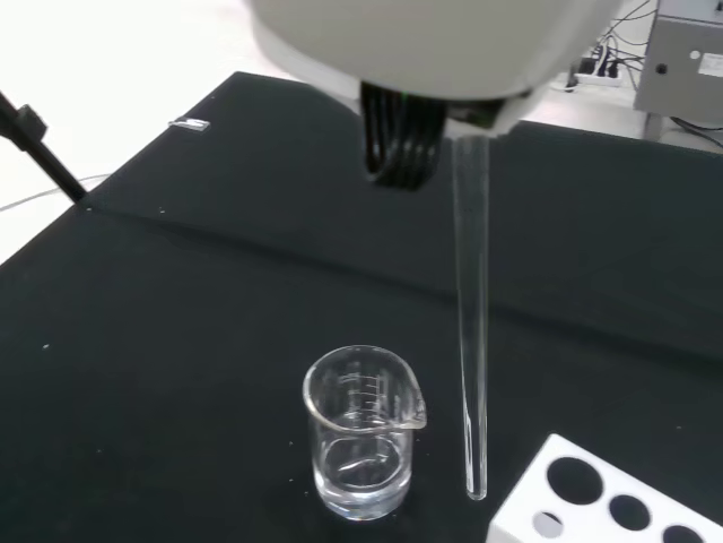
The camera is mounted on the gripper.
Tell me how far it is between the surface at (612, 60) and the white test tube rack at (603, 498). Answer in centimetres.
288.2cm
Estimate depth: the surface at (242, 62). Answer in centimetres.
260.1cm
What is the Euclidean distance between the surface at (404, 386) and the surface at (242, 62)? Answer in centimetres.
238.9cm
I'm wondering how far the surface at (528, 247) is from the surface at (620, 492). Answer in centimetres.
31.4cm
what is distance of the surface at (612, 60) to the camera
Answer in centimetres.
291.5cm
